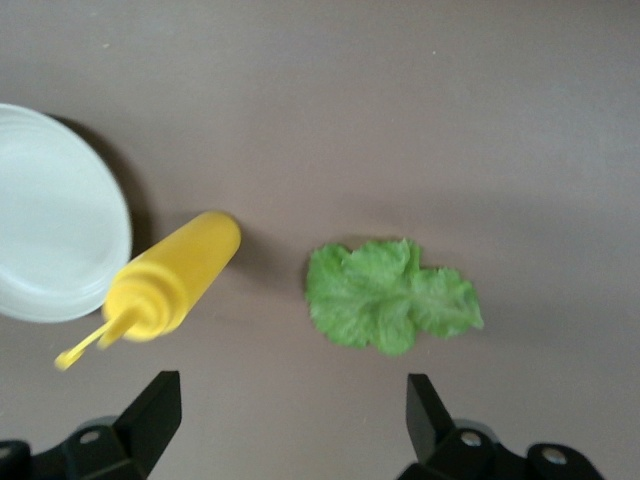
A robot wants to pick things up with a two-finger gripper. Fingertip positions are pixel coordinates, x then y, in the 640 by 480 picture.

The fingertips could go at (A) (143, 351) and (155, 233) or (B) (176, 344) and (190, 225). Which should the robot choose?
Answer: A

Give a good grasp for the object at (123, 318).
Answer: [[149, 237], [152, 349]]

